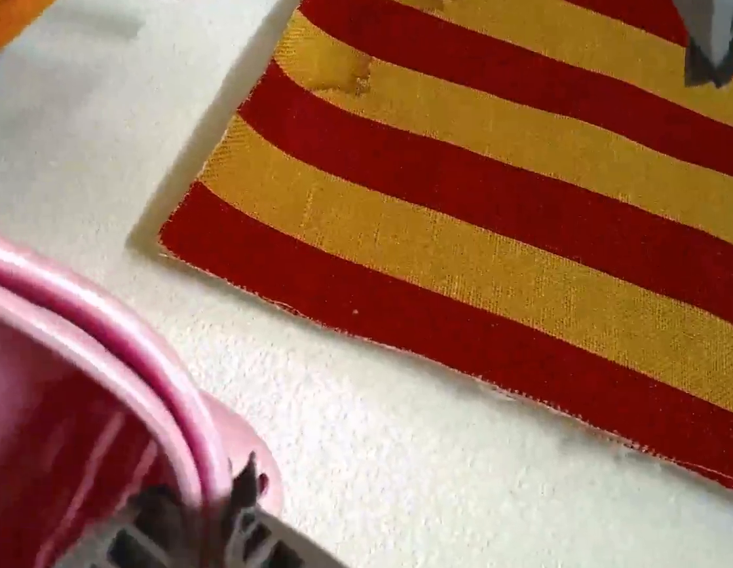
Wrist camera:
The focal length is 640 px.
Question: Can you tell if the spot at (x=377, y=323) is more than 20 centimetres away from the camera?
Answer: Yep.

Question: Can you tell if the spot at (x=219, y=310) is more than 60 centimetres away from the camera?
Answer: Nope.

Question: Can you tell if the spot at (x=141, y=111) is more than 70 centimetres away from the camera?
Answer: Nope.

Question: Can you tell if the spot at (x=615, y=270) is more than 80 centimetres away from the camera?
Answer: Nope.

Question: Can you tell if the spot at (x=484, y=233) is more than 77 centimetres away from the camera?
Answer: Nope.

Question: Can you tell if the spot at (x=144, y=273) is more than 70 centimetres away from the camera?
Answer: Nope.

